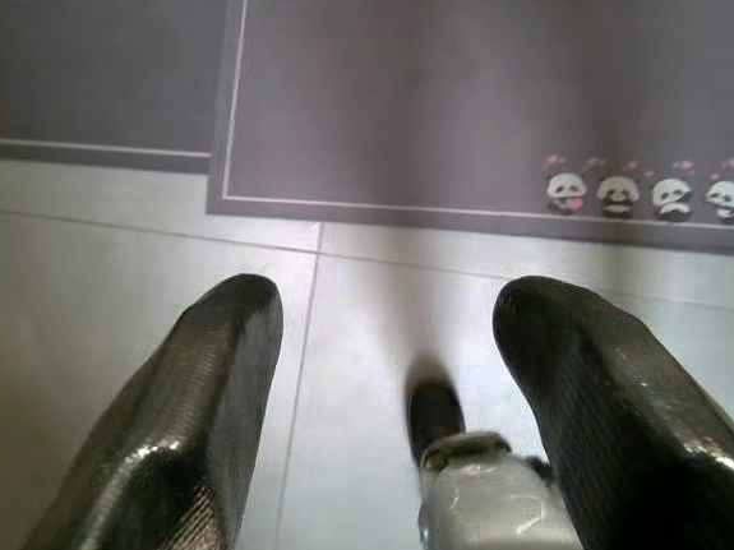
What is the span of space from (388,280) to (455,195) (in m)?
0.14

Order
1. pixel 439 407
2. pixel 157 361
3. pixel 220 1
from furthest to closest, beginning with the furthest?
pixel 220 1
pixel 439 407
pixel 157 361

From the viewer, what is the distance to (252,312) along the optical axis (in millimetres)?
76

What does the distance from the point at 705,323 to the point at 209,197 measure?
0.66 metres

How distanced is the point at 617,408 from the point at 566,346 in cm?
1.4

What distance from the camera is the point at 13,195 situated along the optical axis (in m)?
0.82

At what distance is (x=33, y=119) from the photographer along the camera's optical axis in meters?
0.81

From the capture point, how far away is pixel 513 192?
656mm

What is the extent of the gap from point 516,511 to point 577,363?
0.672 feet

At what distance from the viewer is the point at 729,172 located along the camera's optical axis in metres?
0.64

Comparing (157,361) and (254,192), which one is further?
(254,192)

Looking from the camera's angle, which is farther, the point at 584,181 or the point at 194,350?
the point at 584,181

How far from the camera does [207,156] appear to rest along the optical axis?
696 mm

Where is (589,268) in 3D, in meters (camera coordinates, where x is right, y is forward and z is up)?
(0.278, 0.650, 0.009)

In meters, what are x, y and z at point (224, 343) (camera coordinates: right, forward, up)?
(-0.019, 0.068, -0.009)

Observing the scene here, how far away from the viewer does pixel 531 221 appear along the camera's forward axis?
0.65 meters

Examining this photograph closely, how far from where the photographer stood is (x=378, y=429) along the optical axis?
67.1 cm
